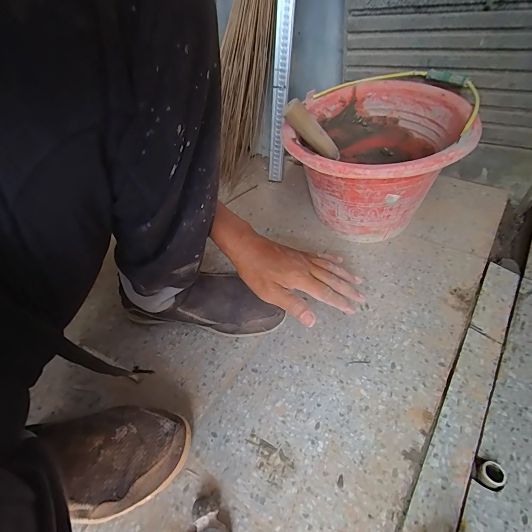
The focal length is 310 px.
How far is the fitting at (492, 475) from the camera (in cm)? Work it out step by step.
Endpoints: (474, 476), (507, 476)
Real size ≈ 3.6 cm
Size in the image = 507 - 474 = 33 px
Depth = focal length · real size / size in the image = 310 · 3.6 / 33 = 33.8 cm
